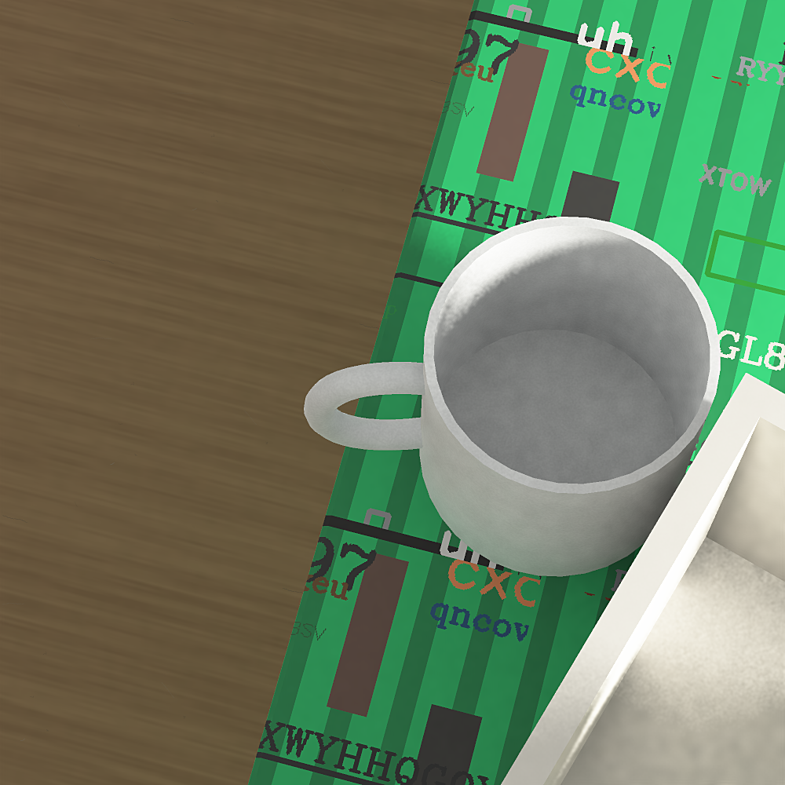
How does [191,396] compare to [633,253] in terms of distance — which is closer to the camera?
[633,253]

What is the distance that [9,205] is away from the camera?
1.536m

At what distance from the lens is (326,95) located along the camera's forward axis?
1564mm

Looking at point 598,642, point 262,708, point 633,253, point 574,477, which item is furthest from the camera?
point 262,708

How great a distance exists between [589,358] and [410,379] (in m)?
0.101

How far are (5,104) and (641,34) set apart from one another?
31.90 inches

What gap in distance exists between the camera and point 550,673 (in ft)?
2.466

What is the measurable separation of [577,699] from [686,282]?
0.143 meters

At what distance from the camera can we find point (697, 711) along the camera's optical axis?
743mm

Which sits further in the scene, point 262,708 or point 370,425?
point 262,708

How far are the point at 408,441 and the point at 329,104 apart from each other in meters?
0.836

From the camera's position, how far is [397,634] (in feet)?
2.480

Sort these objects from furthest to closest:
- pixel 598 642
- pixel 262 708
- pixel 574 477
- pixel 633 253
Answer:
pixel 262 708, pixel 574 477, pixel 633 253, pixel 598 642

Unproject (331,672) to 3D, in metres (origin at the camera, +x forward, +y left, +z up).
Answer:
(0.752, 0.019, -0.090)

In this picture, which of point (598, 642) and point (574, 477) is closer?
point (598, 642)

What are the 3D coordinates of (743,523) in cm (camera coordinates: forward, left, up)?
(73.4, -11.0, -4.1)

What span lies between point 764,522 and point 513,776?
5.74 inches

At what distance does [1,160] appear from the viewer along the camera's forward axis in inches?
60.90

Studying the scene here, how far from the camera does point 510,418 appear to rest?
777 mm

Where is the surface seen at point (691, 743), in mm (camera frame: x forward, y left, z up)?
(740, -94, -111)

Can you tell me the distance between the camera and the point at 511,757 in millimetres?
742

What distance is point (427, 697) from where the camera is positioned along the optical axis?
74.9cm

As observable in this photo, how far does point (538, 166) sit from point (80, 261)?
2.471 feet
